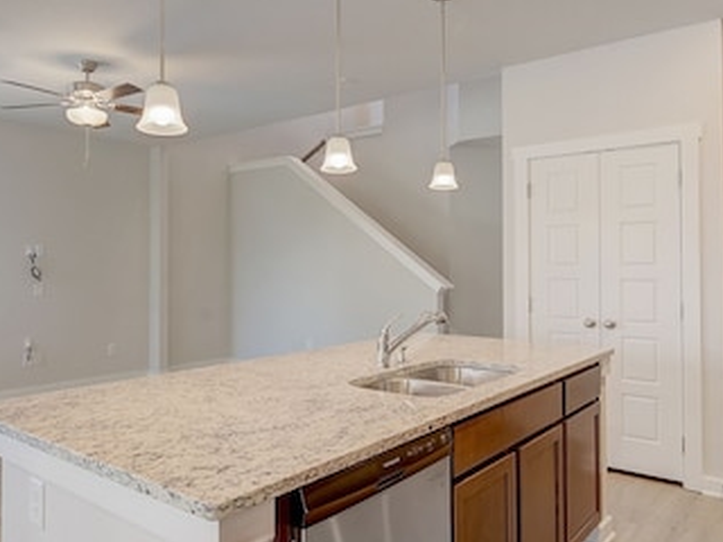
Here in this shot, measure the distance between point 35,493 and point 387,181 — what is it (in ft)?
20.5

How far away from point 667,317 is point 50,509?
11.2 feet

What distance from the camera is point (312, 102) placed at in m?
5.39

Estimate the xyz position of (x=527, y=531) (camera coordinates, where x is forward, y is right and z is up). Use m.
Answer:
(2.21, 0.59, -0.93)

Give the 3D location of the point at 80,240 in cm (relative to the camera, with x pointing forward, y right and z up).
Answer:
(636, -303, 34)

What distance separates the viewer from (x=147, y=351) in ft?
23.1

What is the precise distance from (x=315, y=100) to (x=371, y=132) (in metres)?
2.40

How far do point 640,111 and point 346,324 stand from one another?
11.8 feet

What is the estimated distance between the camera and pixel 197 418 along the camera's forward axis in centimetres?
170

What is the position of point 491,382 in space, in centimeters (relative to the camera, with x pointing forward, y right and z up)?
(217, 46, -39)

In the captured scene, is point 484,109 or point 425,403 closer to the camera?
point 425,403

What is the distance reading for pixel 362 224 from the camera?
626 centimetres

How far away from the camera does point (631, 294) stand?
381 cm

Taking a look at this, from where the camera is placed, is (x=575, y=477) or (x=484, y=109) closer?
(x=575, y=477)

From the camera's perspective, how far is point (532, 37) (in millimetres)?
3737

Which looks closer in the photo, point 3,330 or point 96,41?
point 96,41

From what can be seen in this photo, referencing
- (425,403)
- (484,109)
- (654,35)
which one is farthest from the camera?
(484,109)

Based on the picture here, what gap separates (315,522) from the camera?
52.9 inches

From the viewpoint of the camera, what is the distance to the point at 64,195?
619cm

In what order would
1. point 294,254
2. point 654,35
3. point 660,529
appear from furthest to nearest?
point 294,254, point 654,35, point 660,529

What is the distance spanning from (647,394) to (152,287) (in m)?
5.33

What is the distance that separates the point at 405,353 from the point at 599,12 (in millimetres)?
2241

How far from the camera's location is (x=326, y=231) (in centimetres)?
655
